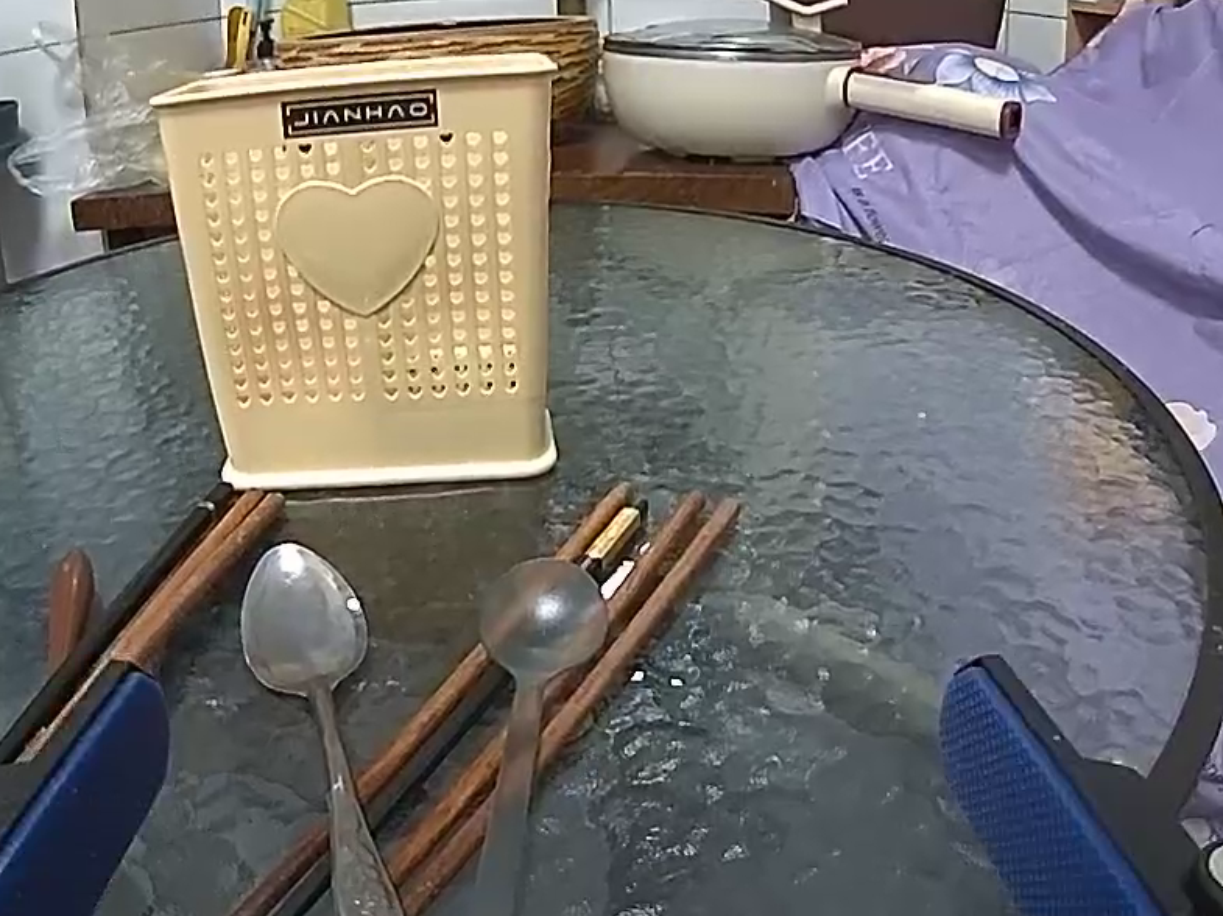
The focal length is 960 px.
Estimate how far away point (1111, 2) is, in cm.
110.5
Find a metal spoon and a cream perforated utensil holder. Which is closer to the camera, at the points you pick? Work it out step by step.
Metal spoon: at (301, 623), depth: about 26.2 cm
Cream perforated utensil holder: at (362, 215), depth: about 32.7 cm
Comparison: 26.2 < 32.7
Closer: metal spoon
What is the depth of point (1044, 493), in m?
0.34
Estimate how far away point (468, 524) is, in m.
0.34
